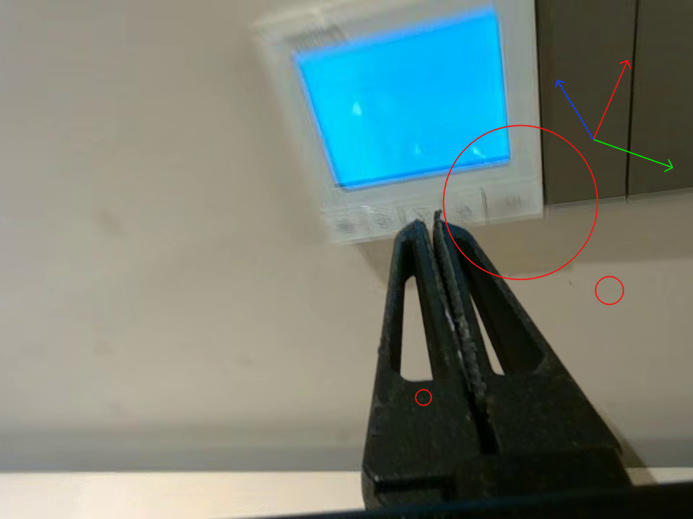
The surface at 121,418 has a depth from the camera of 42cm.
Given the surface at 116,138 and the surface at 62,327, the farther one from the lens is the surface at 62,327.
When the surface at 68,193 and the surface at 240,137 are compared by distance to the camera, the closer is the surface at 240,137.
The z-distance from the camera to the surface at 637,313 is 25cm.
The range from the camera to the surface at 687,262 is 23cm.
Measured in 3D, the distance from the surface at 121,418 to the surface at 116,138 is 27cm.
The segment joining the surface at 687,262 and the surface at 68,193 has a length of 35cm.
